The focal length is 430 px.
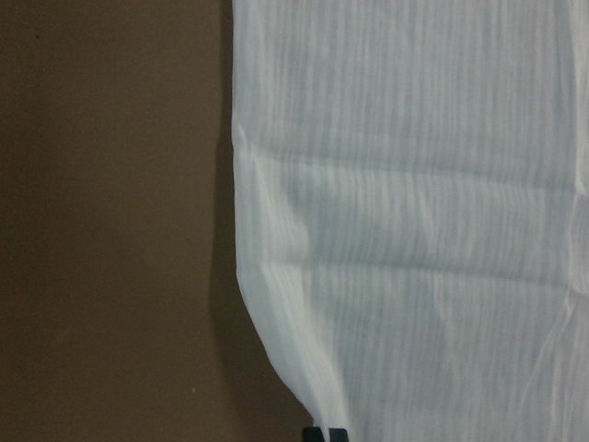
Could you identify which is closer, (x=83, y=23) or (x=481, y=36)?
(x=83, y=23)

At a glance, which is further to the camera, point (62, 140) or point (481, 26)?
point (481, 26)

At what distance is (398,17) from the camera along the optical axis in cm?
18.0

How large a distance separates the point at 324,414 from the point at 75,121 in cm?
14.5

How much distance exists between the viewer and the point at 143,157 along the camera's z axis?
0.547 ft

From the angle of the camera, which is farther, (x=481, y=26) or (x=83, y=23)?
(x=481, y=26)

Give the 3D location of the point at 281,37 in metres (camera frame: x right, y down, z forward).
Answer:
(-0.006, -0.075, 0.173)

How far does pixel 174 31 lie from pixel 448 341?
170 millimetres

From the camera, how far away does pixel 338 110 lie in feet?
0.579

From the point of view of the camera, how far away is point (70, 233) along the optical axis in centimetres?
16.3

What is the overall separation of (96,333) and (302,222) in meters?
0.091

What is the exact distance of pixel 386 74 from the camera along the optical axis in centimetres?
17.9

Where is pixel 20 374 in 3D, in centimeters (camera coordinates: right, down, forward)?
(-10.4, 5.7, 16.1)

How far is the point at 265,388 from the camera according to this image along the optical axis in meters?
0.173

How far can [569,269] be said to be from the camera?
190 mm

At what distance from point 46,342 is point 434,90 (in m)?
0.186

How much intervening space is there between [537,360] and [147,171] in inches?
7.26

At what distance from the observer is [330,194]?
176 millimetres

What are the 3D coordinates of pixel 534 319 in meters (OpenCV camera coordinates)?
(0.105, 0.042, 0.188)

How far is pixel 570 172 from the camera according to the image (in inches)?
7.50

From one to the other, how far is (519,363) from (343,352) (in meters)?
0.080
